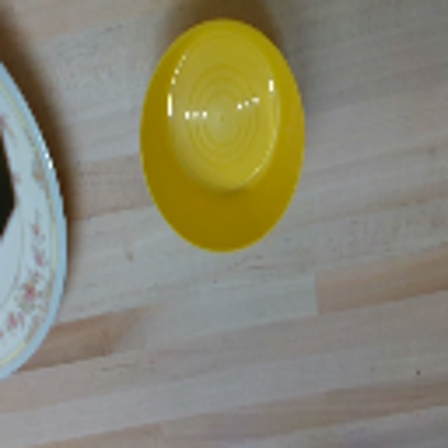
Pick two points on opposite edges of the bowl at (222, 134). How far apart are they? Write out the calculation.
True size ~ 12.4 cm
Edge pixels: (141, 136), (302, 136)
Size in the image = 302 - 141 = 161 px
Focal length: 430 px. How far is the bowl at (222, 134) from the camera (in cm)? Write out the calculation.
Depth = focal length * true size / size in the image = 430 * 12.4 / 161 = 33.1 cm
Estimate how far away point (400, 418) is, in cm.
44.6
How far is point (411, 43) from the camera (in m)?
0.33
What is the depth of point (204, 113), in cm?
35.0
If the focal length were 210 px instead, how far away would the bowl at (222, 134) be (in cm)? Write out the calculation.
Depth = focal length * true size / size in the image = 210 * 12.4 / 161 = 16.2 cm
